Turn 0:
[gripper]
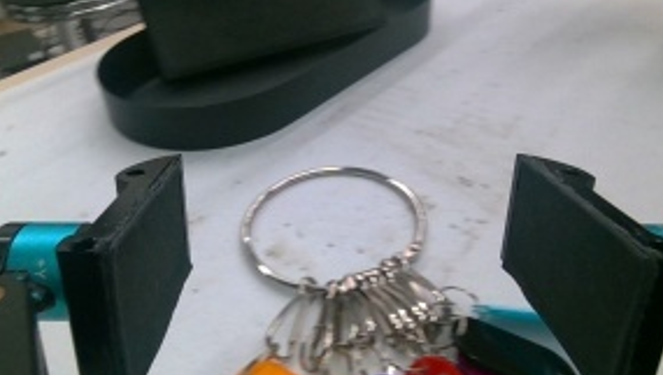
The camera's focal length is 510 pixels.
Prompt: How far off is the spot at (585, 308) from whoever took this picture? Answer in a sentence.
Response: The distance from the camera to the spot at (585, 308) is 8.4 centimeters.

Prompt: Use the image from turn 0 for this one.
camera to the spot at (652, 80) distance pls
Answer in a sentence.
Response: Seen from the camera, the spot at (652, 80) lies at a depth of 34.4 centimeters.

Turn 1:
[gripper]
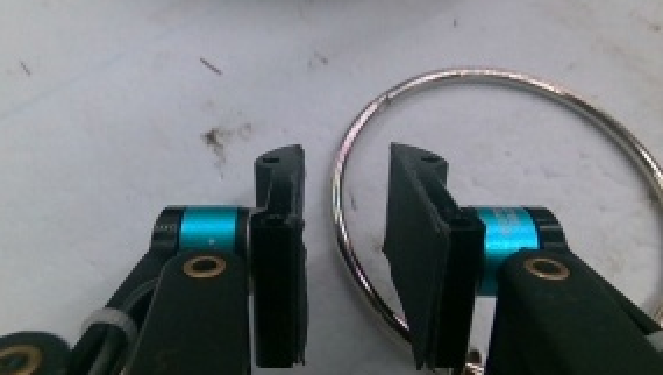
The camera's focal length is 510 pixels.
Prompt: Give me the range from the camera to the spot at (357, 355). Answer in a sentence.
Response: The spot at (357, 355) sits 10.6 centimeters from the camera.

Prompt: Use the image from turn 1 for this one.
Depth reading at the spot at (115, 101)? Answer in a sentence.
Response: Measured from the camera, the spot at (115, 101) is 13.3 centimeters away.

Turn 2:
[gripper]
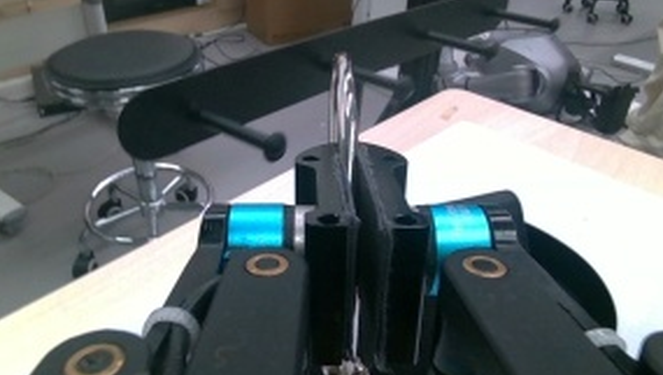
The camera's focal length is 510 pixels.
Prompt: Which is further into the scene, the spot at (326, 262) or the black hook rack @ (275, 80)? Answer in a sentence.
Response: Of the spot at (326, 262) and the black hook rack @ (275, 80), the more distant from the viewpoint is the black hook rack @ (275, 80).

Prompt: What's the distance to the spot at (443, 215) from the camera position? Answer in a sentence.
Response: The z-distance from the camera to the spot at (443, 215) is 9.0 centimeters.

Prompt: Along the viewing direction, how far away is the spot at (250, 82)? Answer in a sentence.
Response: From where the picture was taken, the spot at (250, 82) is about 18.2 centimeters away.

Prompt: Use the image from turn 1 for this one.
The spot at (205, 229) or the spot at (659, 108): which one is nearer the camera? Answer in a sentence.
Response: Between the spot at (659, 108) and the spot at (205, 229), the nearer to the camera turns out to be the spot at (205, 229).

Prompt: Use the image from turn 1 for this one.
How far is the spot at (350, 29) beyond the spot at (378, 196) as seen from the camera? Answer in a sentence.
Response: Behind the spot at (378, 196), at a greater camera distance, sits the spot at (350, 29), by 3.0 centimeters.

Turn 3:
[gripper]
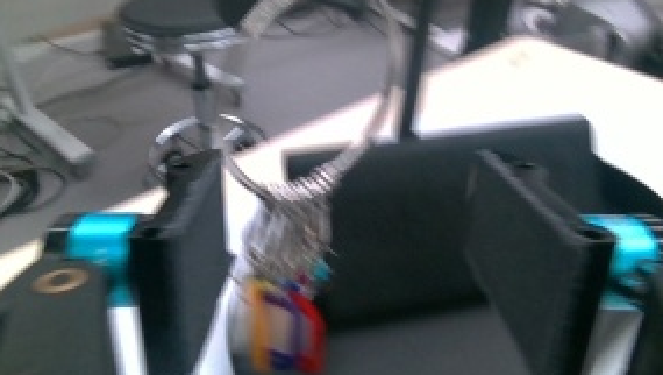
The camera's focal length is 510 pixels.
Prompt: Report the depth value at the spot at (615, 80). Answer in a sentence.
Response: Along the camera's viewing axis, the spot at (615, 80) is 54.9 centimeters out.

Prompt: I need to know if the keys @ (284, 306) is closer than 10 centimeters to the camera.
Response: nope

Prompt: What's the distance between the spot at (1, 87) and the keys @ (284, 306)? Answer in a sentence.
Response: As the crow flies, the spot at (1, 87) to the keys @ (284, 306) is 196.3 centimeters.

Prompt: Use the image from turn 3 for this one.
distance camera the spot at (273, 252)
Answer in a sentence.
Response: The camera sees the spot at (273, 252) at a depth of 21.1 centimeters.

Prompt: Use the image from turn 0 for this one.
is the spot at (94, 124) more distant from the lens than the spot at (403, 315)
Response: yep

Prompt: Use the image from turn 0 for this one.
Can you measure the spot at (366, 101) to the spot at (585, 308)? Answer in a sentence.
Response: The Euclidean distance from the spot at (366, 101) to the spot at (585, 308) measures 26.8 centimeters.

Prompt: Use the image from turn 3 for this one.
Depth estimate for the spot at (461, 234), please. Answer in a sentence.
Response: As far as I can tell, the spot at (461, 234) is 29.4 centimeters from the camera.

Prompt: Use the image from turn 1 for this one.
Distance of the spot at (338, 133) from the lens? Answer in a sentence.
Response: The spot at (338, 133) has a depth from the camera of 13.5 centimeters.

